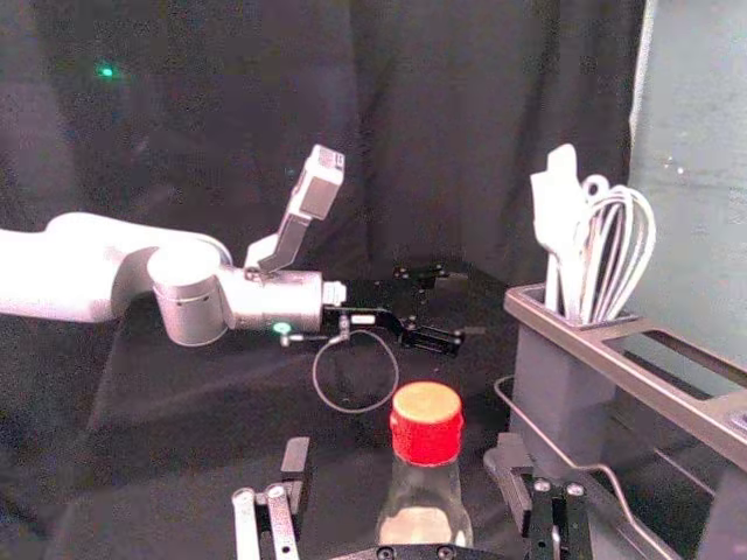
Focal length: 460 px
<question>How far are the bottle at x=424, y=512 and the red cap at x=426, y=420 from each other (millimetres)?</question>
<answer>40 millimetres</answer>
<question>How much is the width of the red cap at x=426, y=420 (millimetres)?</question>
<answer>29 millimetres</answer>
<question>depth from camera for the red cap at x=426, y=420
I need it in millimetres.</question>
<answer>177 millimetres</answer>
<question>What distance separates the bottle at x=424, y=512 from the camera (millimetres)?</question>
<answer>183 millimetres</answer>
